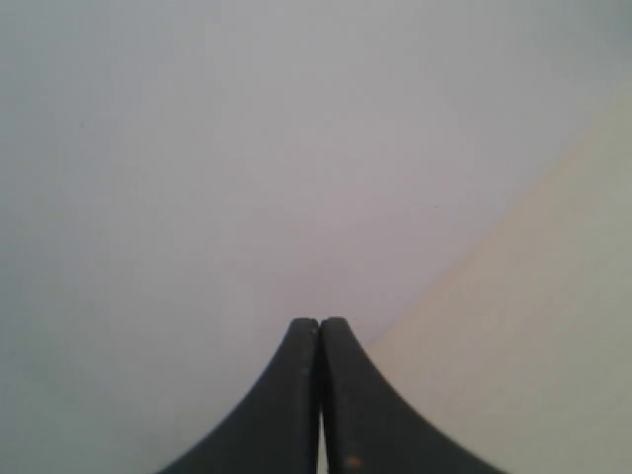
depth of pixel (573,53): 63.7 centimetres.
depth of pixel (93,310): 72.0 centimetres.
depth of pixel (22,239): 68.5 centimetres.
depth of pixel (263,102): 63.9 centimetres.
